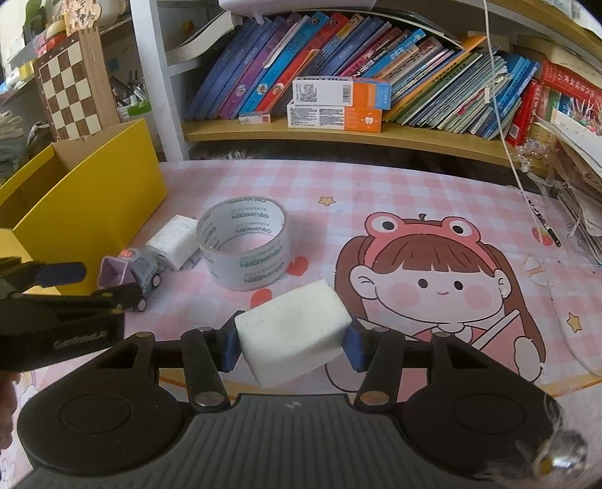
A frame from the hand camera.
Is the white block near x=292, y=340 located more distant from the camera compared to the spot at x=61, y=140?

no

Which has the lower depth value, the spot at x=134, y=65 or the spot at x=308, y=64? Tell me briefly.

The spot at x=308, y=64 is the nearer one.

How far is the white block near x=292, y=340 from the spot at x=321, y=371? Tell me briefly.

Approximately 94 mm.

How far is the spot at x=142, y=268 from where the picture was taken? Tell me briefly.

Maybe 227 mm.

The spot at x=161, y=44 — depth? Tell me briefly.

The spot at x=161, y=44 sits about 315 mm away.

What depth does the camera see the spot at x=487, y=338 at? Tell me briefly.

The spot at x=487, y=338 sits about 184 mm away.

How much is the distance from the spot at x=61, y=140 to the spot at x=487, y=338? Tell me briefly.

Around 616 mm.

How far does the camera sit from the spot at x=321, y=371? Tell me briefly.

Somewhere near 184 mm.

